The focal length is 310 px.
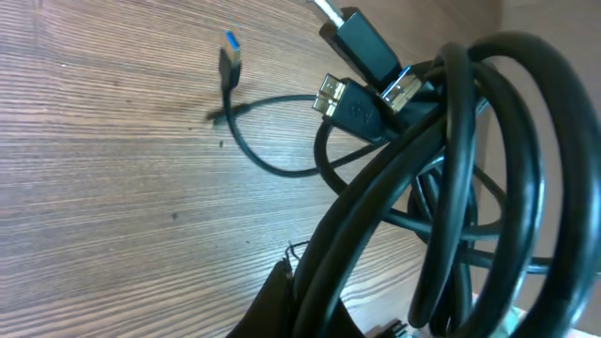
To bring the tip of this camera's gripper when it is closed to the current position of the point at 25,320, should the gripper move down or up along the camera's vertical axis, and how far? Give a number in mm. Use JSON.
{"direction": "down", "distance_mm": 72}

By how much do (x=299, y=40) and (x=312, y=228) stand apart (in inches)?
9.03

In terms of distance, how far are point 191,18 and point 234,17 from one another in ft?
0.14

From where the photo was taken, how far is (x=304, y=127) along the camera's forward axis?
0.37m

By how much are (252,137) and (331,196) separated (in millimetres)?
149

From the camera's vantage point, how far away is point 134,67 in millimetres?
239

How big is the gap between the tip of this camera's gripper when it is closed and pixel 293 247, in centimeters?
28.4

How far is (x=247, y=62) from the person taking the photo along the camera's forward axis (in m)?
0.30

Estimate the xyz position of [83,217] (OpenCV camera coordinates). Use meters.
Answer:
(-0.165, 0.036, 0.228)

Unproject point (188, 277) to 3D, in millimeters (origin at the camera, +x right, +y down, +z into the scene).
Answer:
(-108, 103, 290)

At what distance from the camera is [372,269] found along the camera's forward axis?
1.660 feet

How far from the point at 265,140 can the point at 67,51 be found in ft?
0.59

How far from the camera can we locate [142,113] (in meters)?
0.25

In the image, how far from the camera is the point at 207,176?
0.954 feet

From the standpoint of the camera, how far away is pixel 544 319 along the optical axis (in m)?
0.06

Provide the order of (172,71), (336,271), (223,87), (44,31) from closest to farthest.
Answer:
(336,271) → (44,31) → (172,71) → (223,87)

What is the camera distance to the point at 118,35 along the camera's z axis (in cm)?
22.9

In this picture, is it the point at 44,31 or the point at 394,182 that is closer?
the point at 394,182

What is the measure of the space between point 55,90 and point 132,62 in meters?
0.06

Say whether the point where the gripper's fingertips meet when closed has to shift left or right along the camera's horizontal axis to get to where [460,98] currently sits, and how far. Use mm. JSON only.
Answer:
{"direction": "right", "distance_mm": 40}

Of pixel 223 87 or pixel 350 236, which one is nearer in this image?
pixel 350 236

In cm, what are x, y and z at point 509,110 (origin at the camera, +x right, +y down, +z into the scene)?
(4.8, -1.4, 7.0)

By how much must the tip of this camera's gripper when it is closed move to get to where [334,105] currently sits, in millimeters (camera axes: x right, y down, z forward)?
(14, -58, 22)

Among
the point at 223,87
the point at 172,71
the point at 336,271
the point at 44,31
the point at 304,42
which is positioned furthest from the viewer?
the point at 304,42

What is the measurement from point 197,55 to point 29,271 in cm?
20.8

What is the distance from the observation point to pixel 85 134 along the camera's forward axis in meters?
0.22

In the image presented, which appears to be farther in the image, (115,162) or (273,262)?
(273,262)
